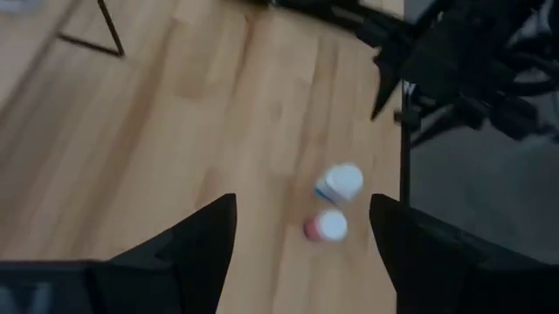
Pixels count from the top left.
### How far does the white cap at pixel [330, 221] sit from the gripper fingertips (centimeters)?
roughly 28.5 centimeters

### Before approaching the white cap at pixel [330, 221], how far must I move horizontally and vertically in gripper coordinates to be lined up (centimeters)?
5.5 centimeters to the right, then 15.4 centimeters down

